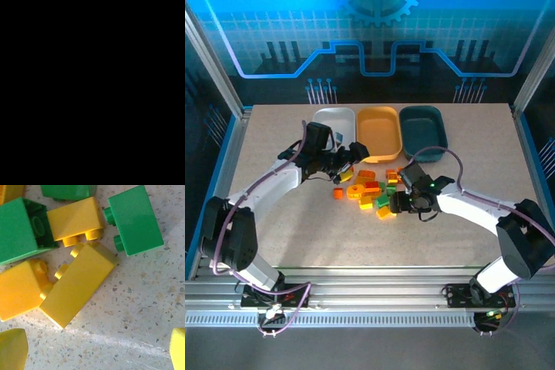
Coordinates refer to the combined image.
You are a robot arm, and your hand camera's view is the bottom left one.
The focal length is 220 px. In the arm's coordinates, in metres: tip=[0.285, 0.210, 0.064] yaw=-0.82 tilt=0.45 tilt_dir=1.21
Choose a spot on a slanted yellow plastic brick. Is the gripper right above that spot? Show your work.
Slanted yellow plastic brick: pixel (78, 284)
Spot straight below the gripper: (114, 305)
Gap right in the image ~ -0.015 m
Gap up in the image ~ 0.019 m
Image right, in the arm's axes = (cos(yaw), sin(yaw)) = (cos(-0.82), sin(-0.82)) = (0.682, -0.731)
Image up, in the arm's axes = (-sin(yaw), cos(yaw)) = (0.731, 0.682)
Move = gap right * image right + gap up * image up = -0.015 * (0.682, -0.731) + 0.019 * (0.731, 0.682) = (0.004, 0.024) m
Goal = tip + move = (0.285, 0.210) + (0.004, 0.024) = (0.289, 0.234) m
Length of the move = sqrt(0.004**2 + 0.024**2) = 0.024 m
Lined up (within 0.02 m)? 0.024 >= 0.02, so no
